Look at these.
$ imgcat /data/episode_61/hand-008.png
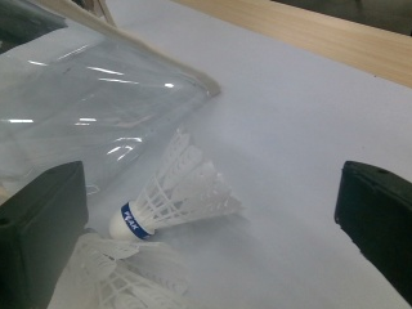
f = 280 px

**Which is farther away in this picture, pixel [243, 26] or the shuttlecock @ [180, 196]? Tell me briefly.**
Pixel [243, 26] is deeper.

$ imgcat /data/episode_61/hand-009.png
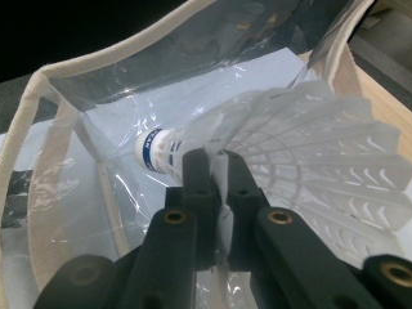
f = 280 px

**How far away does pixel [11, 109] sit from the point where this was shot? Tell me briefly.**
About 120.6 cm from the camera.

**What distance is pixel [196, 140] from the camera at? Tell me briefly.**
Maybe 15.5 cm.

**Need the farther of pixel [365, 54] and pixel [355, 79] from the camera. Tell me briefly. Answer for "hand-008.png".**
That would be pixel [365, 54].

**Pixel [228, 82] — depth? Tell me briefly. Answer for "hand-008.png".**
It's roughly 26.5 cm from the lens.

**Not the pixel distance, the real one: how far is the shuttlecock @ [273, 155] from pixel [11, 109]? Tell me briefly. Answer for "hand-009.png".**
I get 141.0 cm.

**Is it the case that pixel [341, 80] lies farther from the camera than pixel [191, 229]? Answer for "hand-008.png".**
Yes

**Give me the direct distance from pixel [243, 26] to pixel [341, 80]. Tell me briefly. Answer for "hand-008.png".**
It comes to 16.6 cm.

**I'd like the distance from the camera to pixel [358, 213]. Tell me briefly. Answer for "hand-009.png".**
Approximately 14.9 cm.

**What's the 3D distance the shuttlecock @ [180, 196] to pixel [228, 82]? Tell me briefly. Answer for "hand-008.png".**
About 14.9 cm, straight-line.

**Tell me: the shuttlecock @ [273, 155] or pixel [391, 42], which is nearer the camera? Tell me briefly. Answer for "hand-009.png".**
The shuttlecock @ [273, 155], by the look of it.

